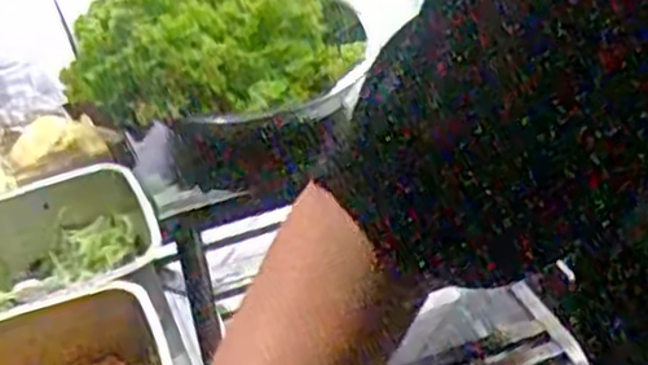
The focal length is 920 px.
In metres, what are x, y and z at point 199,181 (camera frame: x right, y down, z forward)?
(-0.107, -0.001, 0.785)

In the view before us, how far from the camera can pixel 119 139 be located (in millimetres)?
752

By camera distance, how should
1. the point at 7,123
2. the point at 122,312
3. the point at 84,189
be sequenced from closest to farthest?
the point at 122,312, the point at 84,189, the point at 7,123

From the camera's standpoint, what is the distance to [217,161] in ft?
2.558

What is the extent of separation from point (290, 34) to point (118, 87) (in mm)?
153

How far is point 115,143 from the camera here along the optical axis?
29.44 inches

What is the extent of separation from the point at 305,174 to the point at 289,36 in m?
0.120

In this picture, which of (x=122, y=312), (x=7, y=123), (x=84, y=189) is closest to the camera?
(x=122, y=312)

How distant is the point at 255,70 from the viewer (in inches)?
30.60

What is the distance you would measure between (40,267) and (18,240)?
2.8 cm

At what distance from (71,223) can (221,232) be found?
0.507 feet

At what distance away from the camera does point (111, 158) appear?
28.76 inches

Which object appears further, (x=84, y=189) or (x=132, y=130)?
(x=132, y=130)

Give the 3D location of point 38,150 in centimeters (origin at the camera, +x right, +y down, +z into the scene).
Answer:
(-23.3, -2.6, 73.4)

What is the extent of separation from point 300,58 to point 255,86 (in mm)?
48

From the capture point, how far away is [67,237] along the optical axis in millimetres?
712

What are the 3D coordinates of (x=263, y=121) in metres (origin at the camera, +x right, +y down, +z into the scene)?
(-0.051, -0.052, 0.774)

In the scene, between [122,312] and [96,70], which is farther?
[96,70]

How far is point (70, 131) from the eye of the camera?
76.3 centimetres

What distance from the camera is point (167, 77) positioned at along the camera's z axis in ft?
2.478

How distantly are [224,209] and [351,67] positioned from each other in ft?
0.540

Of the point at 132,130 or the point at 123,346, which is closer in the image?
the point at 123,346

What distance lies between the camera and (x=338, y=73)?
79.1 centimetres
